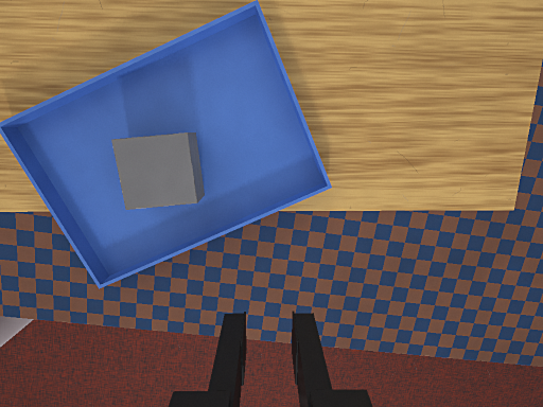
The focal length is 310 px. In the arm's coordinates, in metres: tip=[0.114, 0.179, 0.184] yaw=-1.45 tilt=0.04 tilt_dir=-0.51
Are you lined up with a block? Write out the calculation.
Block: at (159, 170)
Spot straight below the gripper: (264, 238)
Error right in the image ~ -0.083 m
Error up in the image ~ 0.072 m
Image right, in the arm's axes = (cos(yaw), sin(yaw)) = (cos(-1.45), sin(-1.45)) = (0.121, -0.993)
Image up, in the arm's axes = (-sin(yaw), cos(yaw)) = (0.993, 0.121)
Move = error right * image right + error up * image up = -0.083 * (0.121, -0.993) + 0.072 * (0.993, 0.121) = (0.061, 0.091) m
New position = tip + move = (0.114, 0.179) + (0.061, 0.091) = (0.175, 0.270) m
Length of the move = sqrt(0.061**2 + 0.091**2) = 0.110 m
Lined up (within 0.02 m)? 0.110 >= 0.02, so no
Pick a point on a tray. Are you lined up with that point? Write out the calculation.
Tray: at (168, 95)
Spot straight below the gripper: (264, 238)
Error right in the image ~ -0.082 m
Error up in the image ~ 0.131 m
Image right, in the arm's axes = (cos(yaw), sin(yaw)) = (cos(-1.45), sin(-1.45)) = (0.121, -0.993)
Image up, in the arm's axes = (-sin(yaw), cos(yaw)) = (0.993, 0.121)
Move = error right * image right + error up * image up = -0.082 * (0.121, -0.993) + 0.131 * (0.993, 0.121) = (0.120, 0.097) m
New position = tip + move = (0.114, 0.179) + (0.120, 0.097) = (0.234, 0.276) m
Length of the move = sqrt(0.120**2 + 0.097**2) = 0.154 m
Lined up (within 0.02 m)? 0.154 >= 0.02, so no
